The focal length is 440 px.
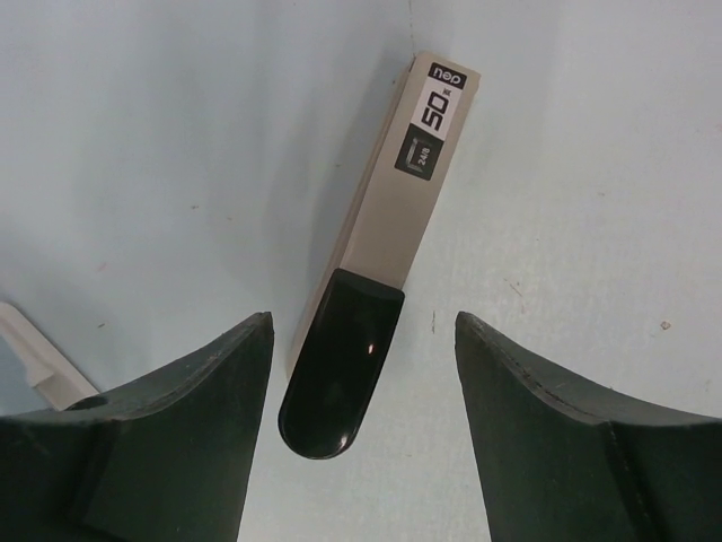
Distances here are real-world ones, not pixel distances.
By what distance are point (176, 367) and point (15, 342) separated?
14.5 centimetres

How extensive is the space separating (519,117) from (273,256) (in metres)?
0.122

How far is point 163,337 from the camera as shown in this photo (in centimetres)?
20.3

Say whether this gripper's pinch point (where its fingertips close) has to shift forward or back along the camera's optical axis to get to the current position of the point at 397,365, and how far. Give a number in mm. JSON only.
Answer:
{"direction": "forward", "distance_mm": 53}

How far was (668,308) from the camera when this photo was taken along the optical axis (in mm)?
195

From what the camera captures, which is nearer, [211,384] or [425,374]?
[211,384]

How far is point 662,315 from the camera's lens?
7.71 inches

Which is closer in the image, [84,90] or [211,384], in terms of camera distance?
[211,384]

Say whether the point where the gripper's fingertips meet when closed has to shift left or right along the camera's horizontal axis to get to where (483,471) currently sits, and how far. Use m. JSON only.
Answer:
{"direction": "right", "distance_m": 0.032}

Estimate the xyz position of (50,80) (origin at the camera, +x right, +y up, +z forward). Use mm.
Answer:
(-135, 78, 189)

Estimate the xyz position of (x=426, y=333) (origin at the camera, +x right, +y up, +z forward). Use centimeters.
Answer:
(2.8, -3.2, 20.0)

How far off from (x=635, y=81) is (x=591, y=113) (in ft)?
0.070

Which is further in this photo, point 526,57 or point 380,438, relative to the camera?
point 380,438

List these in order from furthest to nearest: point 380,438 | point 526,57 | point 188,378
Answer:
point 380,438 → point 526,57 → point 188,378

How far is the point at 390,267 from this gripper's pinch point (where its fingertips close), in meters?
0.020

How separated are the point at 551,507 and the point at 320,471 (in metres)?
0.159

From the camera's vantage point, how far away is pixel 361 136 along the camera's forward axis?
7.43 inches

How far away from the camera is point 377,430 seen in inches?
8.15

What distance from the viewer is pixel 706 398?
0.659ft

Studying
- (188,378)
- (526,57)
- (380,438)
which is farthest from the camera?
(380,438)

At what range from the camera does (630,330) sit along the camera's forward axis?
7.76 inches

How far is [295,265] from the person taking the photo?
0.197 meters

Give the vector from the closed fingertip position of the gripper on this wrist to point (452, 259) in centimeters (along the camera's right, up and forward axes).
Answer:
(4.0, 1.9, 4.5)

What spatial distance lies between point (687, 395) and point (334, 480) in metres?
0.171

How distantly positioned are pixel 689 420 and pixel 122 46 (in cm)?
22.6

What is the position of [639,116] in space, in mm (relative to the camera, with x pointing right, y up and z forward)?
(116, 62, 184)

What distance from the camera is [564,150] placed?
0.187 metres
